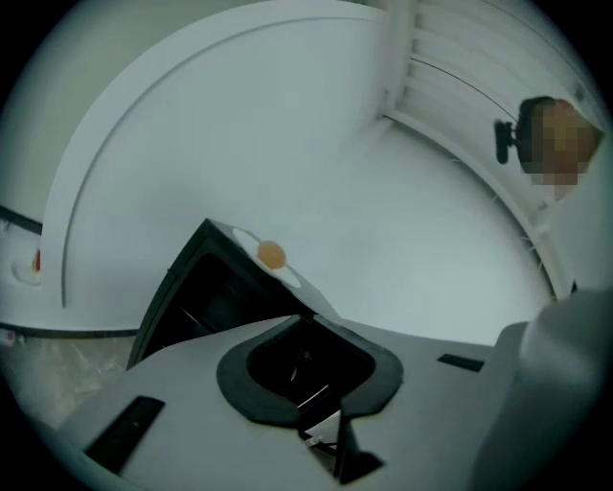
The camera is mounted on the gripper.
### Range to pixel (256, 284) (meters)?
0.205 m

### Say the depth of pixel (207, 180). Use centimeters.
47.1 cm

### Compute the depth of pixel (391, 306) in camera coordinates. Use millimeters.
771 mm

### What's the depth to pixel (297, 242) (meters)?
0.943 m

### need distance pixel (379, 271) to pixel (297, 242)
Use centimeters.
55.5 cm

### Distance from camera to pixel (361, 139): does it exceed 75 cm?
Yes

